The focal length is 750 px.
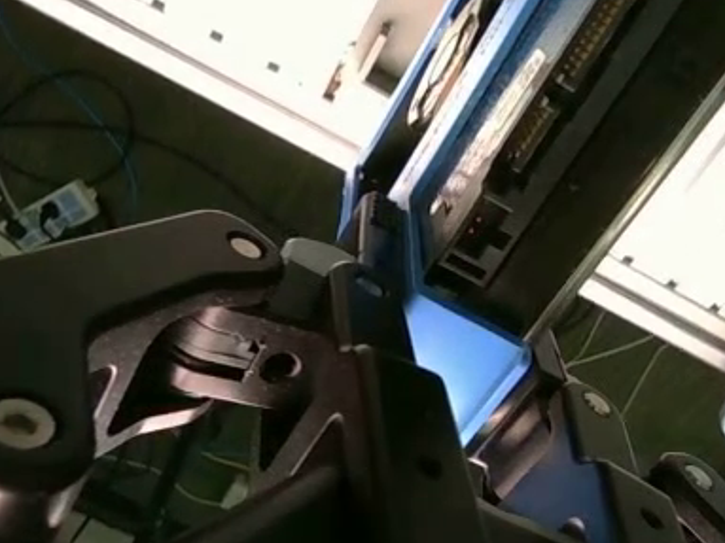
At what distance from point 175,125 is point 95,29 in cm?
91.9

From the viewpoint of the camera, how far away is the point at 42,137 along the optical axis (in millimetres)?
1416

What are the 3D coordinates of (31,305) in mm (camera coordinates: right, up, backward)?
(-36, -4, -82)

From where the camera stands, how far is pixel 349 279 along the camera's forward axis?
11.8 cm

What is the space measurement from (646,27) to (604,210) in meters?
0.03

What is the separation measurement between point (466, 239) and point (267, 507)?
0.234 ft

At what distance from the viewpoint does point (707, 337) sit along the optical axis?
557 millimetres

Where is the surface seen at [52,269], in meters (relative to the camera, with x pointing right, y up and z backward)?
(-0.036, 0.000, -0.088)

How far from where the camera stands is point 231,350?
10.9 centimetres

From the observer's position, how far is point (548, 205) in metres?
0.13

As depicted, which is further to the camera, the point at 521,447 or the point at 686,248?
the point at 686,248

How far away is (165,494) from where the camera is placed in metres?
1.69

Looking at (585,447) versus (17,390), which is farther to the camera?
(585,447)

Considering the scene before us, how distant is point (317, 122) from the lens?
0.51m

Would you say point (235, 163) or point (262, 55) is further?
point (235, 163)

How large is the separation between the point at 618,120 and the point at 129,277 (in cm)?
8.0

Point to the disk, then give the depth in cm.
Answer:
[525, 76], 13.1 cm

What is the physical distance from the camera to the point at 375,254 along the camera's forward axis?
0.14 m
